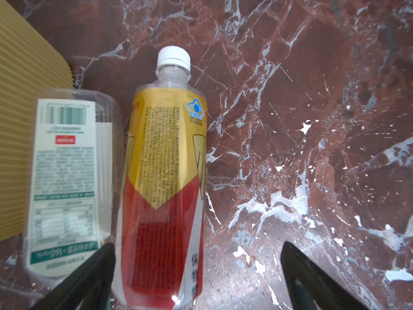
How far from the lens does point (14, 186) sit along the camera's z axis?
0.120 m

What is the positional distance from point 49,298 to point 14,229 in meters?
0.140

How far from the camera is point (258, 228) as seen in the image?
178mm

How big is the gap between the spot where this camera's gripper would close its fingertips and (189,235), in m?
0.023

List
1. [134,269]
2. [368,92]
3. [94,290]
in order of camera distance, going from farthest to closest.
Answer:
[368,92]
[134,269]
[94,290]

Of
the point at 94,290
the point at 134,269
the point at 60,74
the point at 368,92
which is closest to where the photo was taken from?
the point at 94,290

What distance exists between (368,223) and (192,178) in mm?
188

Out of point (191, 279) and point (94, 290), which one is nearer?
point (94, 290)

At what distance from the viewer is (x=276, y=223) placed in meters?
0.179

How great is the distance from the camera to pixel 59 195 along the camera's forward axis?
0.385 ft

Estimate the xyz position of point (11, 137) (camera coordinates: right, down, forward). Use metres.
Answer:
(-0.137, -0.012, 0.114)

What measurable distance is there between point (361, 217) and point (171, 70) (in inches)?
8.91

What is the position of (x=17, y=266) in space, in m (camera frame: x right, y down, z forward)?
(-0.191, 0.105, 0.165)

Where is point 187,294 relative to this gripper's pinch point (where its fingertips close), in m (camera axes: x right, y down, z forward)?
(-0.007, 0.032, 0.016)

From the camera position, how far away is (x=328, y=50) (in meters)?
0.201

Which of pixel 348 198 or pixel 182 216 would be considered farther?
pixel 348 198

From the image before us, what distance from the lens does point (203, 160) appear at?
136 mm

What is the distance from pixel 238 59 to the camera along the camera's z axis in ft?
0.646

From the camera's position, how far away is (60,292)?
0.197ft

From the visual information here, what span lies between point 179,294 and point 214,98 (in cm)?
16.4

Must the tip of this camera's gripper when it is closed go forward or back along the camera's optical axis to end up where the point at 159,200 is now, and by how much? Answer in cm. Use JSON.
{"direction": "forward", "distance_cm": 2.0}

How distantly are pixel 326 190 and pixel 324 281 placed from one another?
0.457ft

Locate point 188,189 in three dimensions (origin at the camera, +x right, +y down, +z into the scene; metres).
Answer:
(-0.012, 0.022, 0.120)

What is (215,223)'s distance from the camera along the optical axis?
177 millimetres

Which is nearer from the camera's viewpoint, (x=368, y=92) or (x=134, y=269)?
(x=134, y=269)

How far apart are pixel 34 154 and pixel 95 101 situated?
54mm

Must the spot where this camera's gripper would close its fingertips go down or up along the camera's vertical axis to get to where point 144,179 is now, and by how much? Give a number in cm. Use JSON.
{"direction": "up", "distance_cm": 3.5}
